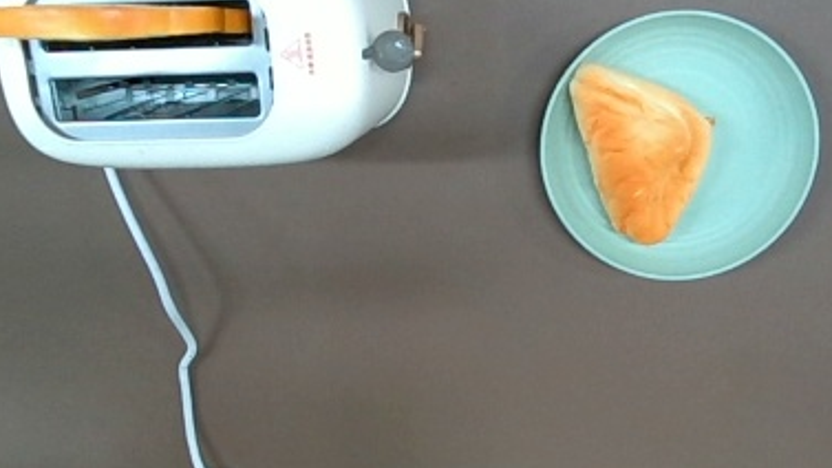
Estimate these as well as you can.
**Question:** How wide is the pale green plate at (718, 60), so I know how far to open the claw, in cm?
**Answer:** ~19.9 cm.

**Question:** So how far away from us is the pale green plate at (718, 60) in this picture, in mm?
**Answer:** ~611 mm.

